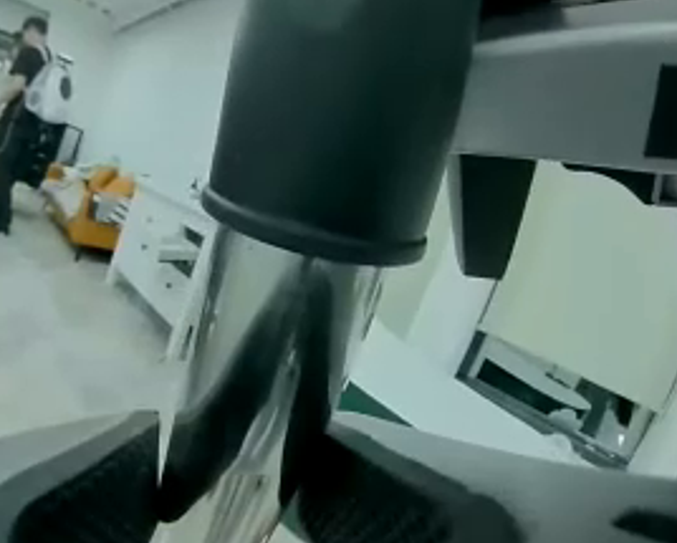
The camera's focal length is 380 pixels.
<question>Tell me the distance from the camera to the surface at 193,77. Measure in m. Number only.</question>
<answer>2.90</answer>
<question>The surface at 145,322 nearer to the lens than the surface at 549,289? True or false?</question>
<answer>False</answer>
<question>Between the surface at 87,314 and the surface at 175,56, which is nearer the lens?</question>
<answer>surface at 87,314</answer>
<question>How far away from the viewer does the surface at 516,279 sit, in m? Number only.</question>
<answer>1.61</answer>
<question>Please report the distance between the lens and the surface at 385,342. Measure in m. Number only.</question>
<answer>1.55</answer>
